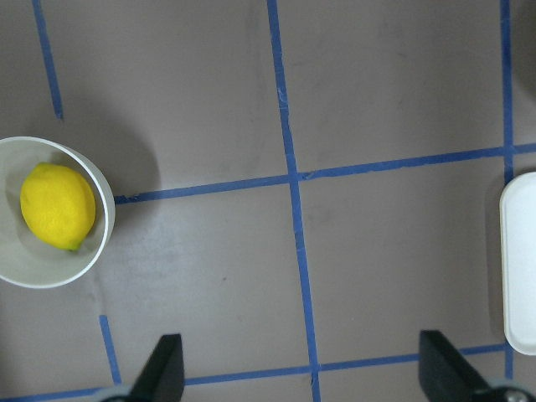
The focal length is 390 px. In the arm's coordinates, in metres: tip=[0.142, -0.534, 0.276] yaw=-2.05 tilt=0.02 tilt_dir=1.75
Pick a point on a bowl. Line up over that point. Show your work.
Bowl: pixel (51, 276)
Spot straight below the gripper: (285, 221)
Offset right in the image ≈ -0.242 m
Offset up in the image ≈ -0.044 m
Image right, in the arm's axes = (cos(yaw), sin(yaw)) = (cos(-2.05), sin(-2.05)) = (-0.461, -0.887)
Image up, in the arm's axes = (-sin(yaw), cos(yaw)) = (0.887, -0.461)
Move = offset right × image right + offset up × image up = -0.242 × (-0.461, -0.887) + (-0.044) × (0.887, -0.461) = (0.073, 0.235) m
Goal = tip + move = (0.142, -0.534) + (0.073, 0.235) = (0.215, -0.299) m
Distance to move = √(0.073² + 0.235²) = 0.246 m
Lined up before the move (within 0.02 m)? 0.246 ≥ 0.02, so no
